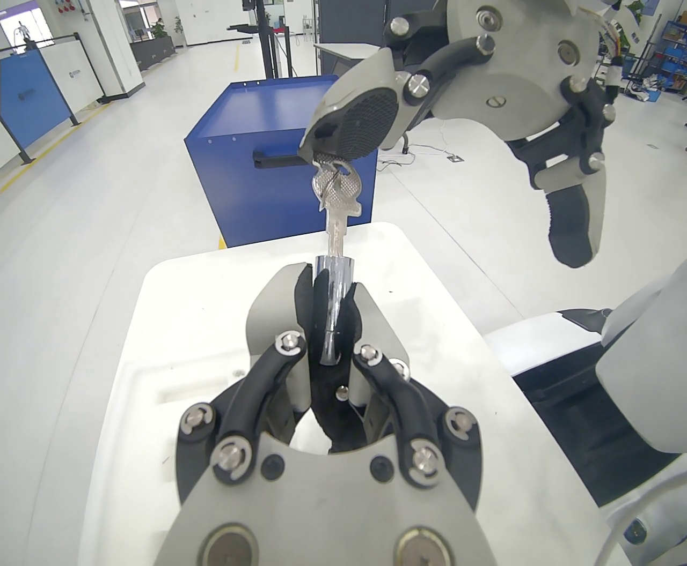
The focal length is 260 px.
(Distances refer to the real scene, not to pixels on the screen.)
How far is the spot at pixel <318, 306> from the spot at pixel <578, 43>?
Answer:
As the crow flies, the spot at pixel <318, 306> to the spot at pixel <578, 43> is 0.5 ft.
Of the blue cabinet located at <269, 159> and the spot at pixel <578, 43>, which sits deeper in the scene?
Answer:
Checking the blue cabinet located at <269, 159> against the spot at pixel <578, 43>, the farther from the camera turns out to be the blue cabinet located at <269, 159>.
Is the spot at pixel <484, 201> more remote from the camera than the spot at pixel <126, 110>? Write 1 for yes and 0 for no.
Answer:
0
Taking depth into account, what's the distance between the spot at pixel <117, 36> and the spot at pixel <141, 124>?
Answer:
From the spot at pixel <117, 36> to the spot at pixel <141, 124> it is 8.3 ft.
